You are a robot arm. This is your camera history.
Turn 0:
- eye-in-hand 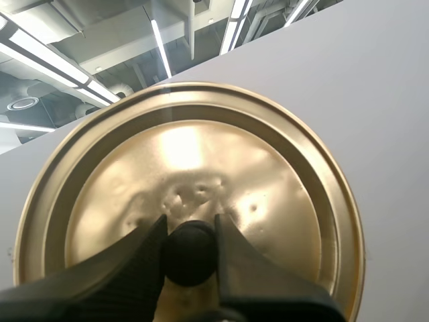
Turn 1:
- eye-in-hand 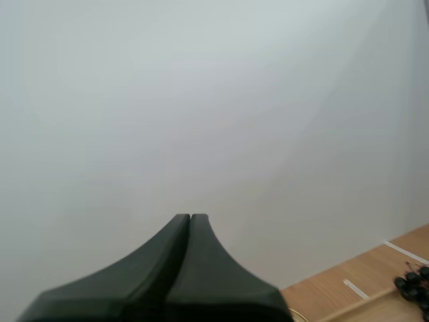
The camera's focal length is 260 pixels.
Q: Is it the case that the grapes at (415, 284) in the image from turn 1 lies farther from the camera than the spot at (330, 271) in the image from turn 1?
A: No
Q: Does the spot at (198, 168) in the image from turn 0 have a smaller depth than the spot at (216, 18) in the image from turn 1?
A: Yes
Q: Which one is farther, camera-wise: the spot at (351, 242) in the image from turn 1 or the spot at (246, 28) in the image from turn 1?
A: spot at (351, 242) in the image from turn 1
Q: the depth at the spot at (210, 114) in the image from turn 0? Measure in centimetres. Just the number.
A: 14.2
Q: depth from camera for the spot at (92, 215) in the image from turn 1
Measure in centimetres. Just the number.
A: 51.9
